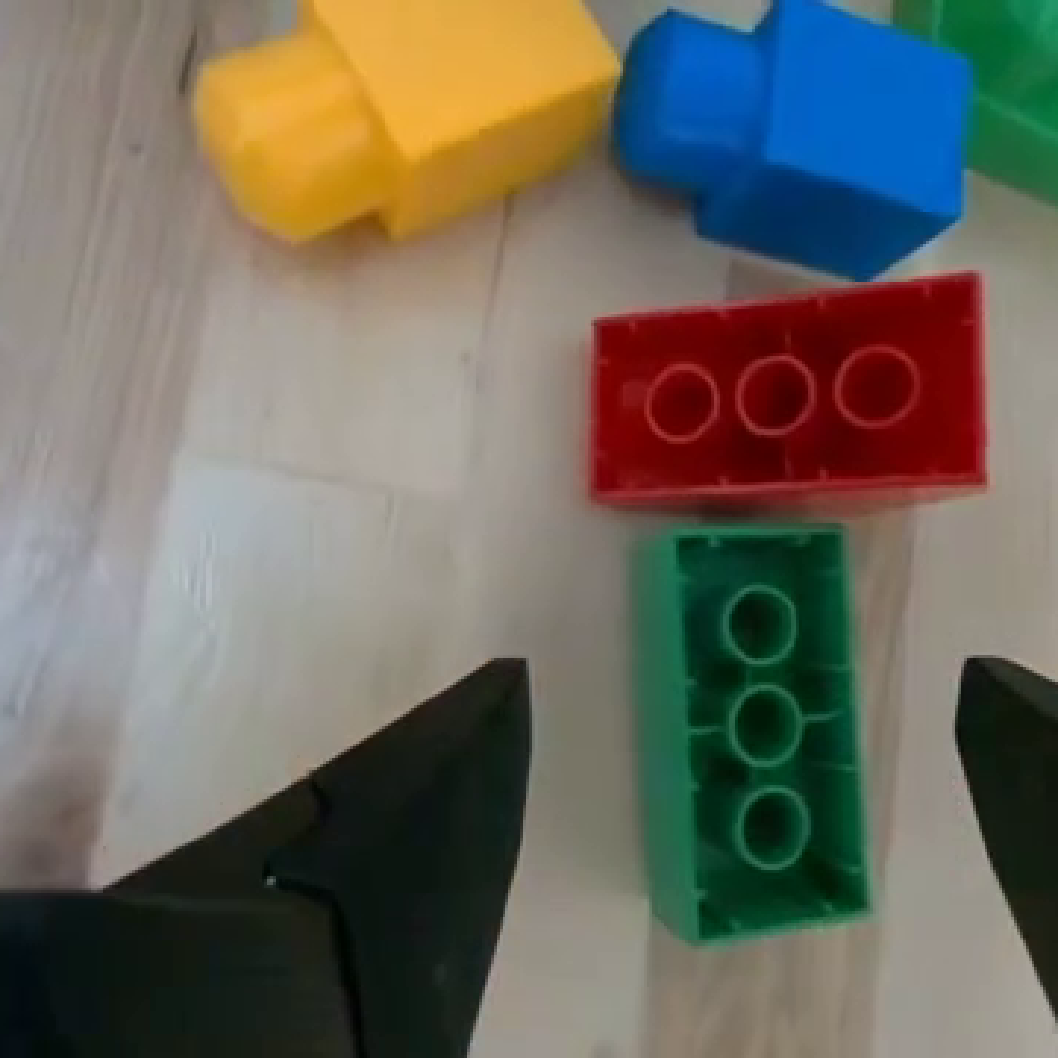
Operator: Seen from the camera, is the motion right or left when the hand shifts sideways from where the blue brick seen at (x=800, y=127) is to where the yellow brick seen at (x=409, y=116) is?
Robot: left
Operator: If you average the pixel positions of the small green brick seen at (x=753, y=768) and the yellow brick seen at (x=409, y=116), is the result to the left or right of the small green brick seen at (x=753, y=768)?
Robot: left
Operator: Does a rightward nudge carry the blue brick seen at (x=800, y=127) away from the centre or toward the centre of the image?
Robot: away from the centre
